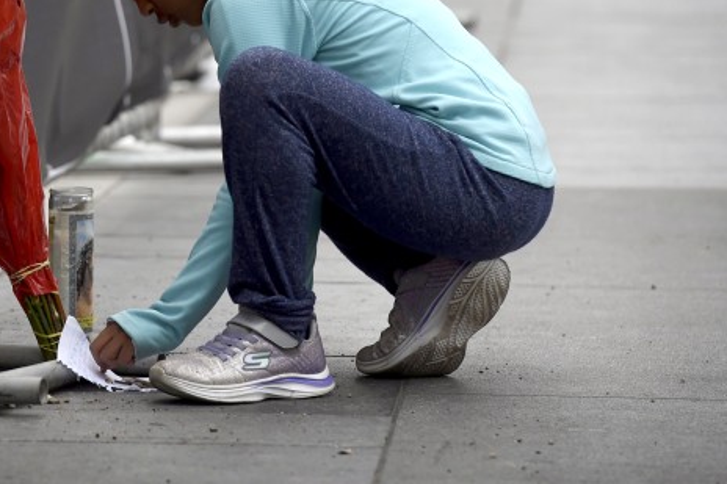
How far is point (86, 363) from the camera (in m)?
7.469
